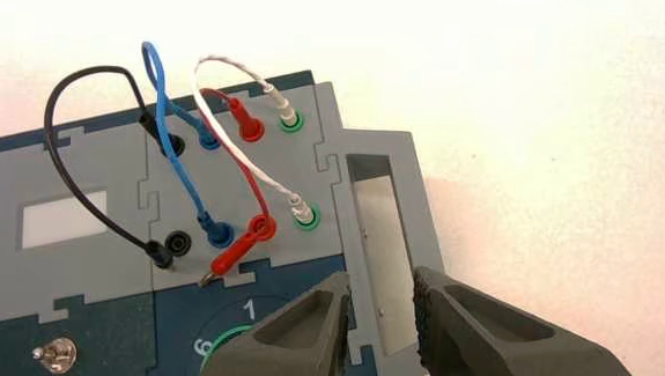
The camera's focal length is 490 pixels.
| sensor-to-surface at <162, 4> distance | 42.8 centimeters |
| the surface at <14, 178> depth value | 28.7 centimeters |
| larger camera distance the surface at <196, 304> or the surface at <607, 149> | the surface at <607, 149> |
| closer to camera (the surface at <327, 75> vs the surface at <293, 323>) | the surface at <293, 323> |
